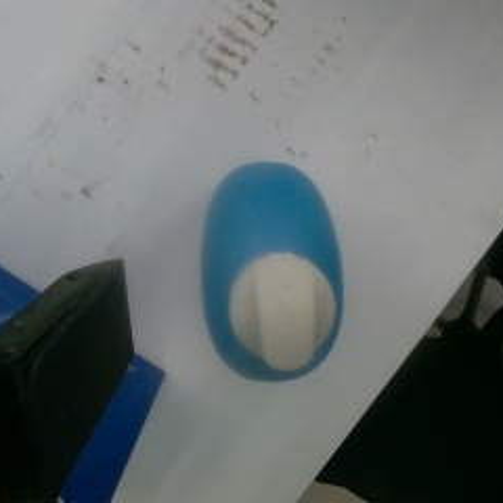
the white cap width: 3.1 cm
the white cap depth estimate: 13.0 cm
